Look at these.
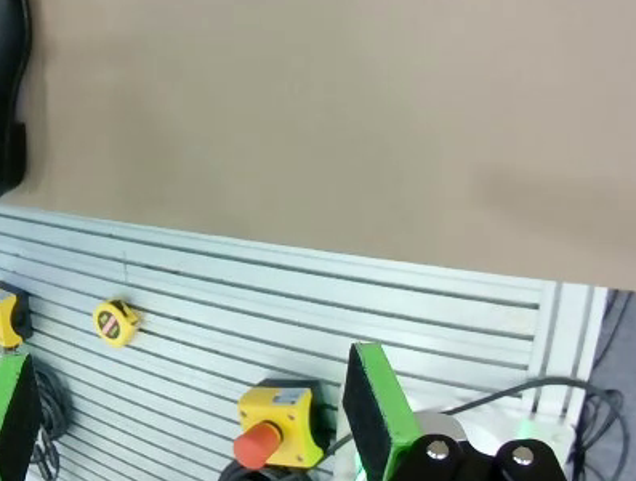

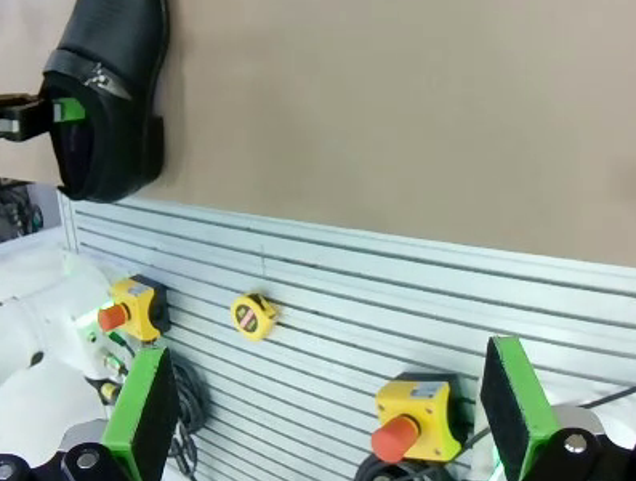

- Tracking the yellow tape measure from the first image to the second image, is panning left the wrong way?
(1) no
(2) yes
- 2
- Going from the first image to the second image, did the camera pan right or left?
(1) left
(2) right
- 1
